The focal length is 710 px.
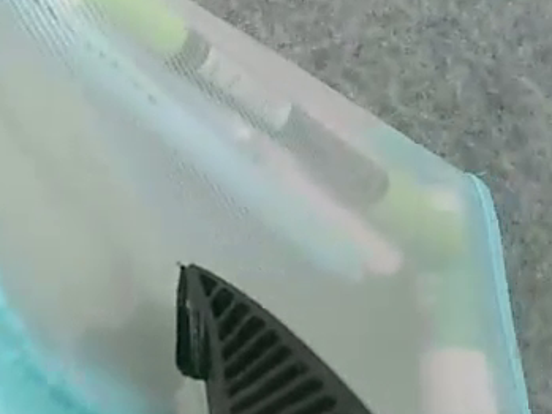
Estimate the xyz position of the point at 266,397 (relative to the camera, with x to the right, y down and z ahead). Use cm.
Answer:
(-0.1, 2.6, 10.1)

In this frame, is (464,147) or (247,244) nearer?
(247,244)

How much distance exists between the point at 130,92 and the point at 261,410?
0.347 feet

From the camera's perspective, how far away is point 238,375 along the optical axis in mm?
106

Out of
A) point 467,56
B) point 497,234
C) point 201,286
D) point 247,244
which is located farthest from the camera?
point 467,56

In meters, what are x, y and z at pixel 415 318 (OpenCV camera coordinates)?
(0.041, 0.033, 0.219)

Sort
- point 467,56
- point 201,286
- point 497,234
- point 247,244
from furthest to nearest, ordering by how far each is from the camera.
point 467,56 > point 497,234 > point 247,244 > point 201,286

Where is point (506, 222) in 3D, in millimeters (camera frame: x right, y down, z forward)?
(89, 6, 290)

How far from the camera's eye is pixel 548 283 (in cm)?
29.0

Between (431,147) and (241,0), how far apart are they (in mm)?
93

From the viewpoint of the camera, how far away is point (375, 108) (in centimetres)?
28.0

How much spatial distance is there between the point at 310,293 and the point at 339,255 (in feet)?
0.05

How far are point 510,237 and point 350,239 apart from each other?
103mm

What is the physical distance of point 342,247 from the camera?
0.21 meters

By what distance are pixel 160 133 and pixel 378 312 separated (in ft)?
0.27

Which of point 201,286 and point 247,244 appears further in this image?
point 247,244

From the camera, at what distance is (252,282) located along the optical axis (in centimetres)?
19.3

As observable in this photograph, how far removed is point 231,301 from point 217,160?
75 millimetres

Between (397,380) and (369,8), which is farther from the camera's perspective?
(369,8)

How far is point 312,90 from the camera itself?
244mm

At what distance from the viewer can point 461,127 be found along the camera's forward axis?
292mm

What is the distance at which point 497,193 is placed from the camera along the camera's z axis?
0.954 ft

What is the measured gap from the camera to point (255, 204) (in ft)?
0.64
